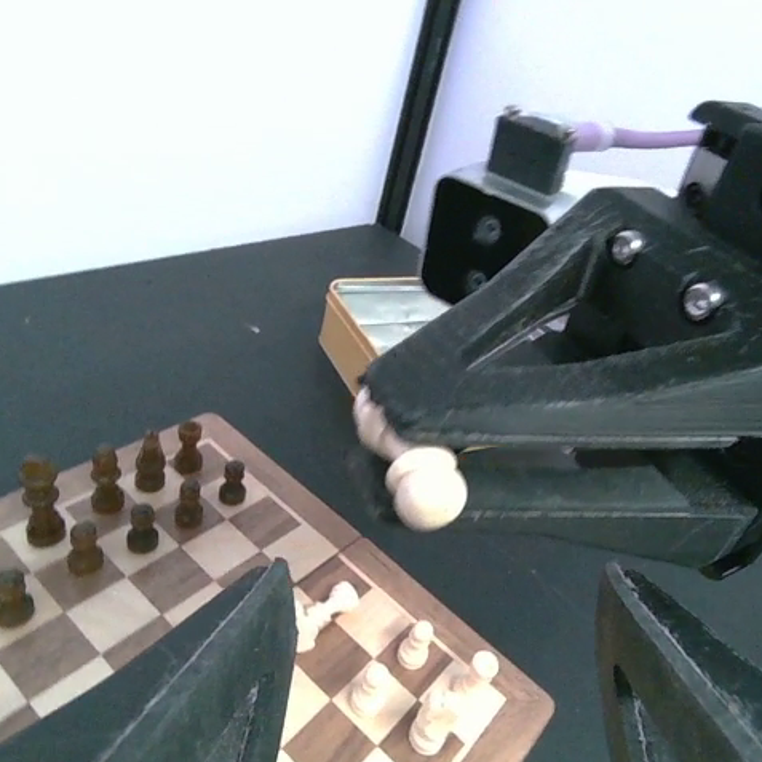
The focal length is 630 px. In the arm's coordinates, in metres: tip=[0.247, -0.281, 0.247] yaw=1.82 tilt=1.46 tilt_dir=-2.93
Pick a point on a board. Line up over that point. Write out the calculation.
Board: at (95, 622)
Where the gripper would land: below the image
Gap right in the image ≈ -0.116 m
Gap up in the image ≈ 0.122 m
Image right, in the arm's axes = (cos(yaw), sin(yaw)) = (cos(1.82), sin(1.82)) = (-0.247, 0.969)
Image up, in the arm's axes = (-sin(yaw), cos(yaw)) = (-0.969, -0.247)
Move = gap right · image right + gap up · image up = -0.116 · (-0.247, 0.969) + 0.122 · (-0.969, -0.247) = (-0.090, -0.143) m
New position = tip + move = (0.247, -0.281) + (-0.090, -0.143) = (0.157, -0.424) m
Length of the move = √((-0.090)² + (-0.143)²) = 0.169 m
Lined up before the move (within 0.02 m)? 0.169 ≥ 0.02, so no
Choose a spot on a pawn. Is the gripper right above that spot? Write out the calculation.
Pawn: at (13, 611)
Where the gripper would land: below the image
Gap right in the image ≈ -0.147 m
Gap up in the image ≈ 0.115 m
Image right, in the arm's axes = (cos(yaw), sin(yaw)) = (cos(1.82), sin(1.82)) = (-0.247, 0.969)
Image up, in the arm's axes = (-sin(yaw), cos(yaw)) = (-0.969, -0.247)
Move = gap right · image right + gap up · image up = -0.147 · (-0.247, 0.969) + 0.115 · (-0.969, -0.247) = (-0.075, -0.171) m
New position = tip + move = (0.247, -0.281) + (-0.075, -0.171) = (0.172, -0.452) m
Length of the move = √((-0.075)² + (-0.171)²) = 0.187 m
Lined up (within 0.02 m)? 0.187 ≥ 0.02, so no
